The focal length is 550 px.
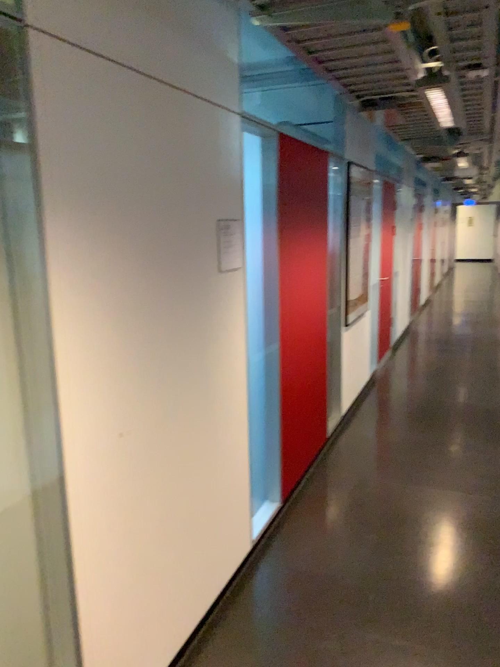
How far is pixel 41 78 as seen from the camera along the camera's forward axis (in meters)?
1.31

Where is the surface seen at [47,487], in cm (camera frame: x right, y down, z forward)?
(-56, 44, 152)

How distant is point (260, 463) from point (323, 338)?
124 centimetres

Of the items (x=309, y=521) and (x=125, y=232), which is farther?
(x=309, y=521)

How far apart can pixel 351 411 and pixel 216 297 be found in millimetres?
2965

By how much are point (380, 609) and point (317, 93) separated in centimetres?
365

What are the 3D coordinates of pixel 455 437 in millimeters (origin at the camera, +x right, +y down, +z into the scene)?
(1600, 862, 4270)

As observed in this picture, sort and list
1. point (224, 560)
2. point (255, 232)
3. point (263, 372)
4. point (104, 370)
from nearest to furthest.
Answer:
point (104, 370) < point (224, 560) < point (255, 232) < point (263, 372)

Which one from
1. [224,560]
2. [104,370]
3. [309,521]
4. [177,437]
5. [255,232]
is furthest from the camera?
[309,521]

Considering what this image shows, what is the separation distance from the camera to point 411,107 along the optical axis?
312 cm

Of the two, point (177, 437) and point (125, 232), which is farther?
point (177, 437)

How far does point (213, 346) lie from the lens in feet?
7.41

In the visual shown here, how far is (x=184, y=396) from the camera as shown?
2.05 meters

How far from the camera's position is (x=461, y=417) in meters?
4.69

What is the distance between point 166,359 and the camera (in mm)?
1915

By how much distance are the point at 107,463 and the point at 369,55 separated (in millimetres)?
1786

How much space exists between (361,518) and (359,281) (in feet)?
7.38

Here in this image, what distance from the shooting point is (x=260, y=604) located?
2.46m

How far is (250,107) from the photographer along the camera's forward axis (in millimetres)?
3303

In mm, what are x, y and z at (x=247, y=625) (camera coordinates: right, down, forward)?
(-6, 1264, 2334)

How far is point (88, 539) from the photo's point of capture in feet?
5.15

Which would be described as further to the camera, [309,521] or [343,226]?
[343,226]

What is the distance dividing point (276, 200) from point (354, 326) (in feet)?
6.97
